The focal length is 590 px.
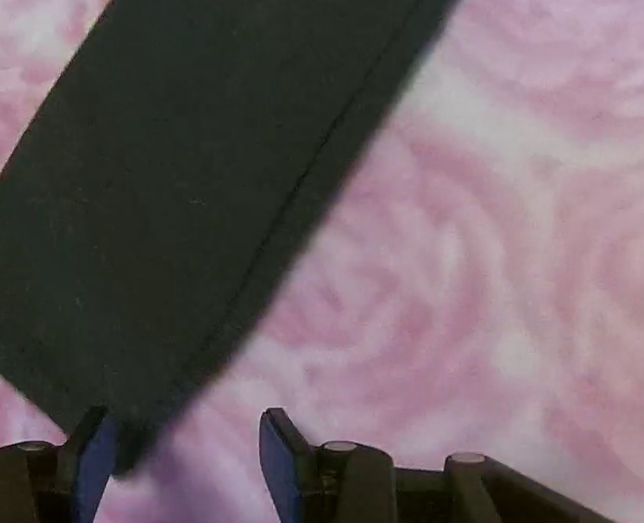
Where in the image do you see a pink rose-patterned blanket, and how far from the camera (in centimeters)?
(554, 217), 18.8 centimeters

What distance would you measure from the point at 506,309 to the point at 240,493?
10.3 cm

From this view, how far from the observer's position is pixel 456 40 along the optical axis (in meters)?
0.206

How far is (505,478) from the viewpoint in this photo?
0.095 metres

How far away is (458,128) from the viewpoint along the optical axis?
0.198m

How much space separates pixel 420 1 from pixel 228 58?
7.6 centimetres

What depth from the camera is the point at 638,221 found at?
0.185 meters

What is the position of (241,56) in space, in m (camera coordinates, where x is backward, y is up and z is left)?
(-0.199, 0.073, 0.026)

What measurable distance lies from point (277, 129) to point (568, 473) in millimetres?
148

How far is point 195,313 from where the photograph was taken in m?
0.184

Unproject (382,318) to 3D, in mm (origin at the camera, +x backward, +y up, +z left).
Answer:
(-185, -18, -19)

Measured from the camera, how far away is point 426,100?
0.201 m

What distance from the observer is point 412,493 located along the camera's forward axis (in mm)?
103

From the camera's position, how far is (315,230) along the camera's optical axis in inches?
7.59

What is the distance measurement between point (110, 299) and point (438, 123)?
0.127 m
